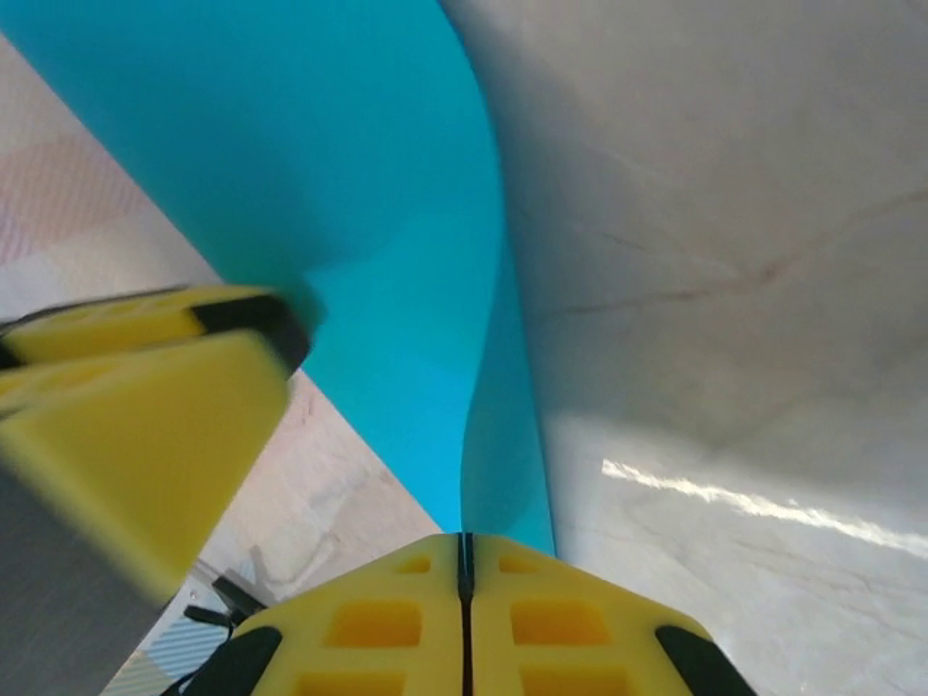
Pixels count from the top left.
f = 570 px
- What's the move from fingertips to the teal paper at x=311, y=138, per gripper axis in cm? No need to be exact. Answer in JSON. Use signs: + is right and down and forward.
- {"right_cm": -3, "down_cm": -6, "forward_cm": 4}
